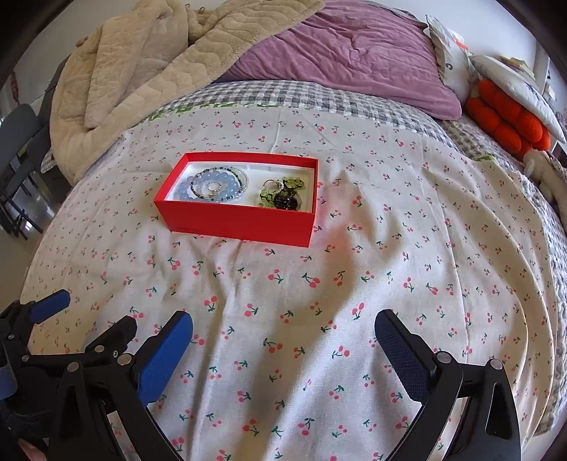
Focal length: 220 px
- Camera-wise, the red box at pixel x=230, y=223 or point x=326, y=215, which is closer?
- When the red box at pixel x=230, y=223 and point x=326, y=215 are compared by distance to the camera, the closer is the red box at pixel x=230, y=223.
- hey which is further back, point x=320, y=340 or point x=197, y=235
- In terms of distance to the camera, between point x=320, y=340 and point x=197, y=235 the larger belongs to point x=197, y=235.
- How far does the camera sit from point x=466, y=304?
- The photo places point x=466, y=304 at a depth of 19.2cm.
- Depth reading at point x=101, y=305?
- The camera sees point x=101, y=305 at a depth of 19.2cm.
